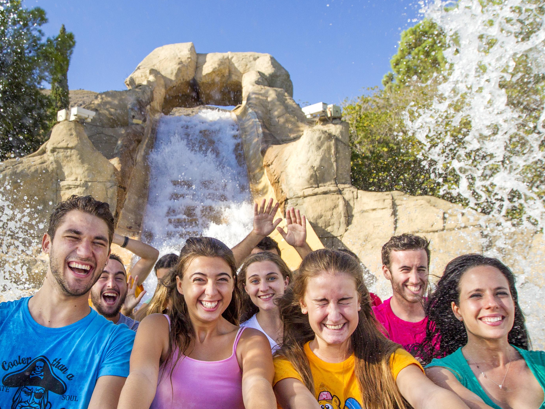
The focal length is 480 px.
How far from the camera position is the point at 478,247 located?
744 cm

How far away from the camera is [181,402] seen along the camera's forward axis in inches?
64.3

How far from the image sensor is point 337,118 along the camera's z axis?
38.1 ft

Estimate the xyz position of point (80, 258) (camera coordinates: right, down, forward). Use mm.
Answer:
(-769, 214, 1855)

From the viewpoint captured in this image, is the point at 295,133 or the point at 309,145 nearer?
the point at 309,145

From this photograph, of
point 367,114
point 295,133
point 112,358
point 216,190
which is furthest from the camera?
point 367,114

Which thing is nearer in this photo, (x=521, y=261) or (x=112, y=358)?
(x=112, y=358)

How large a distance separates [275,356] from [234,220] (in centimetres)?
757

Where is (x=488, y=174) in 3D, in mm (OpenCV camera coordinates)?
(5332, -718, 12682)

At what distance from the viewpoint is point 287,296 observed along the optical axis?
2.20m

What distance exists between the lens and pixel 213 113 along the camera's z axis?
14195mm

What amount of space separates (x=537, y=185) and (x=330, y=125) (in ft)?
15.7

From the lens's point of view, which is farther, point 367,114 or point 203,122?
point 367,114

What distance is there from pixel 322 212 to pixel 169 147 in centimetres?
499

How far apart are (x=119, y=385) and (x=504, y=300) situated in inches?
58.2

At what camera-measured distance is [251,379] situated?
5.29ft

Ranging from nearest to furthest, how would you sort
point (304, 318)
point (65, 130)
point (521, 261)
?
1. point (304, 318)
2. point (521, 261)
3. point (65, 130)

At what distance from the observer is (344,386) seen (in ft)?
5.80

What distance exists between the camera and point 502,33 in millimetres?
12946

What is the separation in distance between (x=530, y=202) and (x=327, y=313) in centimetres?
1073

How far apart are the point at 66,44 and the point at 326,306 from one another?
16.7 meters

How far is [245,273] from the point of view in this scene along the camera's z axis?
2838 mm

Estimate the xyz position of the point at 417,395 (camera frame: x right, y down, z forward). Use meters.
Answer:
(0.47, 0.63, 1.60)
